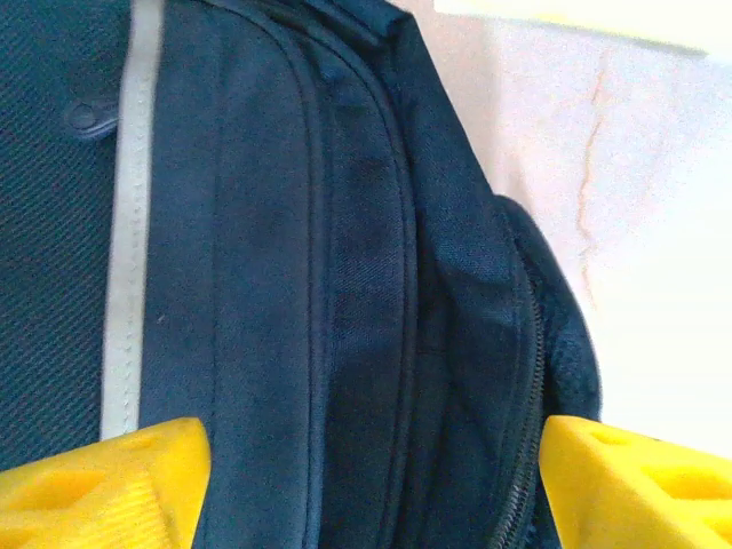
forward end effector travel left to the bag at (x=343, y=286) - 5.7 centimeters
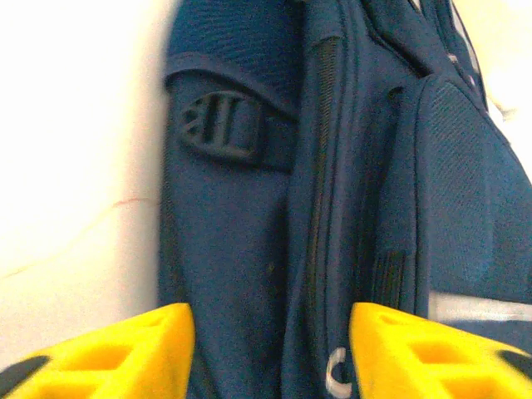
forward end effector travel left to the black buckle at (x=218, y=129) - 9.2 centimeters
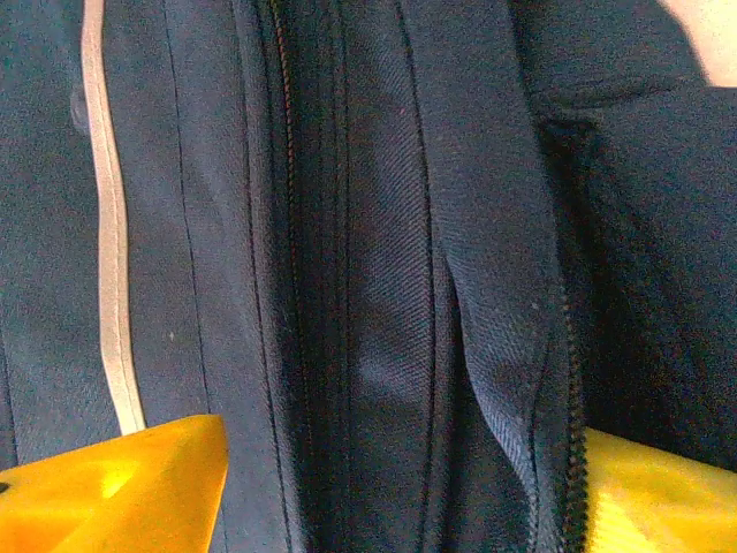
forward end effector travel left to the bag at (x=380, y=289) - 1.8 centimeters
